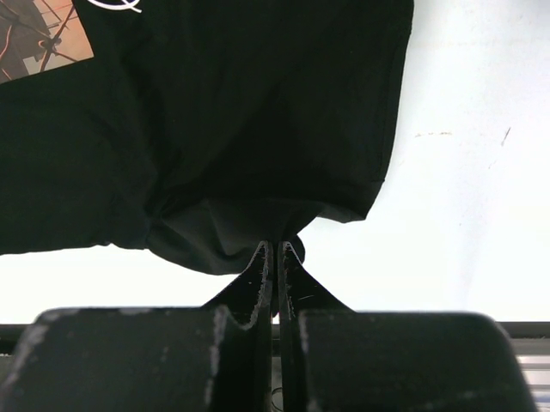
Where along the depth axis is the surface at <395, 93>, counting from the camera? 22.0 cm.
please estimate depth for the surface at <287, 33> 20.8 cm.
I'd like to know the distance between the surface at <314, 231> and the surface at <287, 33>. 14.4 cm.
Camera-to-surface at <100, 61> range? 22.1 cm.
The surface at <296, 70> vs the surface at <314, 231>: is the first one farther from the camera? Reply YES or NO. NO.
I'd like the distance from the camera to the surface at <9, 260>. 30.1 cm.
From the camera, how far is the surface at <85, 117>? 23.7 cm.
Estimate the real-world distance between the surface at <85, 117> and the surface at <296, 70>. 15.2 cm.
